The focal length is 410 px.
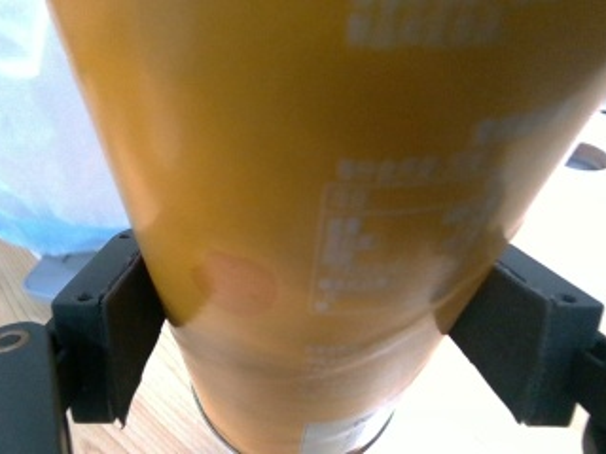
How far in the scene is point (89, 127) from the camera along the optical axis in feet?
0.53

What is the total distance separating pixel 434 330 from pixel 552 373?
2.0 cm

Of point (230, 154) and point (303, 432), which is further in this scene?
point (303, 432)

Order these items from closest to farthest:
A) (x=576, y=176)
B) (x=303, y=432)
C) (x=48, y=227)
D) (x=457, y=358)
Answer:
(x=303, y=432), (x=48, y=227), (x=457, y=358), (x=576, y=176)

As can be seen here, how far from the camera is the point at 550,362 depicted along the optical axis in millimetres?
75

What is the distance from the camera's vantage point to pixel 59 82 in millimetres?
139

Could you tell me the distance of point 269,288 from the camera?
0.190 ft

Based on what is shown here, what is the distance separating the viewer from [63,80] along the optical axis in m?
0.14

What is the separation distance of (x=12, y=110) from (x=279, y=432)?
149 mm

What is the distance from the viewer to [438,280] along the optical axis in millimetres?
63

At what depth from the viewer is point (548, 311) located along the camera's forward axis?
7.3 cm

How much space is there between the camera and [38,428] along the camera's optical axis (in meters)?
0.05

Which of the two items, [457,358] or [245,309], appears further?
[457,358]

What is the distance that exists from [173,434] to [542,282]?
0.20 metres

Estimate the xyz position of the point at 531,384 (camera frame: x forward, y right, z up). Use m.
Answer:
(0.077, 0.040, -0.028)

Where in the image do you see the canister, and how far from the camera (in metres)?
[320,190], 0.046 metres

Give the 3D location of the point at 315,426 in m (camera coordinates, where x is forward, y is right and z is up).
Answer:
(0.090, 0.003, -0.044)
